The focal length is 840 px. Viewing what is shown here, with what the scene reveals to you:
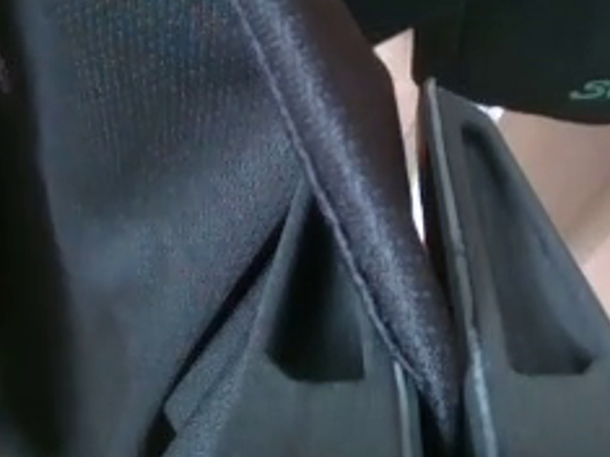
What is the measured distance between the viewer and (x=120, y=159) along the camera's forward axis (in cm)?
14.1

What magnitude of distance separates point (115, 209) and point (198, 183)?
0.024 meters

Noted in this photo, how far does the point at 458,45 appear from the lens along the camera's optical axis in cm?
67.9

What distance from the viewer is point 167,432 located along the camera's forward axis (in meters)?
0.148

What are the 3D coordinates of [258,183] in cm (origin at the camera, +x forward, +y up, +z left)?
(12.4, 0.7, 0.7)

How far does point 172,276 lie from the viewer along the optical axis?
0.468ft

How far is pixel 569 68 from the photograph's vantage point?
2.218 feet

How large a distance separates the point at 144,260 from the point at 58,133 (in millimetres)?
27

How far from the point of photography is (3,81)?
144 millimetres

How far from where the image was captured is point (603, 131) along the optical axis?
84.3 centimetres

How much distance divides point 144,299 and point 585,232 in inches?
32.51

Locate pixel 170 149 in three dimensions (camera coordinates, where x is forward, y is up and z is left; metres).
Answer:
(0.133, 0.013, 0.021)

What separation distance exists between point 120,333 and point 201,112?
2.16 inches

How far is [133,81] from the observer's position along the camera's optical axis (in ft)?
0.423

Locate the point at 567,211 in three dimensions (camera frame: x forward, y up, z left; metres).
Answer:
(0.969, 0.021, -0.306)

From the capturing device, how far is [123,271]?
0.507 ft
